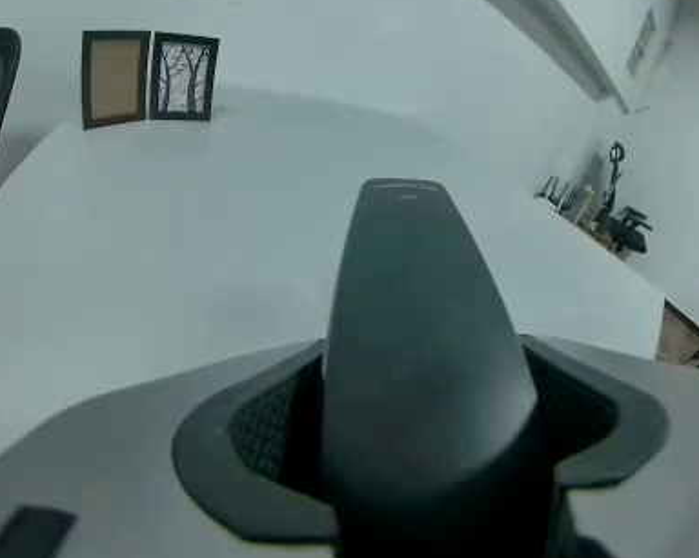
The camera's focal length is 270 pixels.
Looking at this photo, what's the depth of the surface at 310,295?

24.9 centimeters

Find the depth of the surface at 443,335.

9.3 centimeters

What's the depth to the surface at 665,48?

70.2 centimeters

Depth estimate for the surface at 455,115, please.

87.8 centimeters

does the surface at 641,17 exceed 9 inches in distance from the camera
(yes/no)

yes

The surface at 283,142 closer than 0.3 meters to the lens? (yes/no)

no

